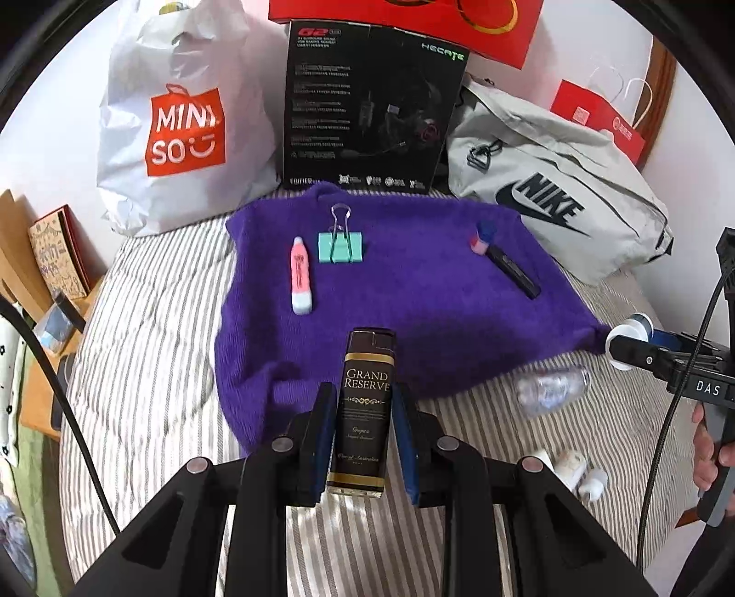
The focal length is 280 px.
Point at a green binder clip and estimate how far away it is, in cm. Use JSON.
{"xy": [340, 245], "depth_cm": 26.0}
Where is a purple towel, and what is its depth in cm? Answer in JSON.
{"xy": [465, 326], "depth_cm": 24.2}
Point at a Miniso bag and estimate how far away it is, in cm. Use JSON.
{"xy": [187, 142], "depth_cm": 18.5}
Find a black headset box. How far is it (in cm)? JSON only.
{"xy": [371, 94], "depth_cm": 25.0}
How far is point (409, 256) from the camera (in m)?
0.29
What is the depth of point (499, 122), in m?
0.27
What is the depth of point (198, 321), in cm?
21.6
